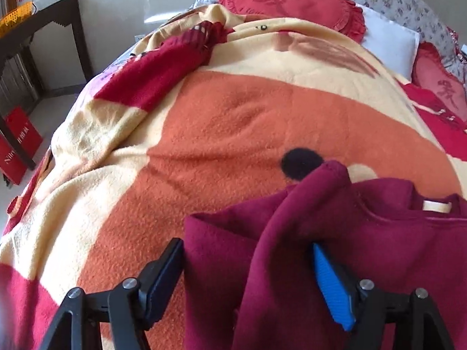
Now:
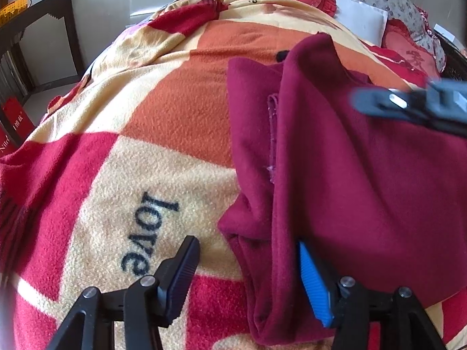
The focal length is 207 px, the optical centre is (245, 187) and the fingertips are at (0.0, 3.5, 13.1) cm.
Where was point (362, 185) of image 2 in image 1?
out of view
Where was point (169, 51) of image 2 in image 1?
[125, 141]
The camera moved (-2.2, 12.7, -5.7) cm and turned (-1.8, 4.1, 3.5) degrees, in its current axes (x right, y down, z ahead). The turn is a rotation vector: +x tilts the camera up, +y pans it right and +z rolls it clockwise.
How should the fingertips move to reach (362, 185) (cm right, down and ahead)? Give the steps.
Match in image 1: out of view, so can't triangulate
Estimated depth ~ 11.4 cm
Right of the camera ~ 7.3 cm
Down from the camera ~ -0.1 cm
From the fingertips = (right, down, depth) - fingertips = (7.3, -0.1, 11.4) - (0.0, 3.5, 13.1) = (7.3, -3.6, -1.7) cm
Between the fingers? no
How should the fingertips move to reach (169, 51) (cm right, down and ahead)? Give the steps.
Match in image 1: (125, 141)
Lens distortion: too large to triangulate
Estimated depth ~ 20.0 cm
Right of the camera ~ -9.3 cm
Down from the camera ~ -16.7 cm
From the fingertips = (right, down, depth) - fingertips = (-9.3, -16.7, 20.0) - (0.0, 3.5, 13.1) = (-9.3, -20.2, 6.9) cm
Between the fingers? no
